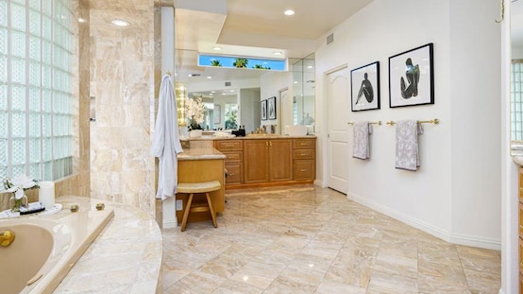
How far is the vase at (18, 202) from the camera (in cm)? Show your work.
Edges: (10, 202), (28, 202)
Physical span ≈ 11.2 cm
Apparent span = 28 - 10 = 18 px
Focal length ≈ 280 px
Depth = focal length × physical span / apparent span = 280 × 11.2 / 18 = 174.2 cm
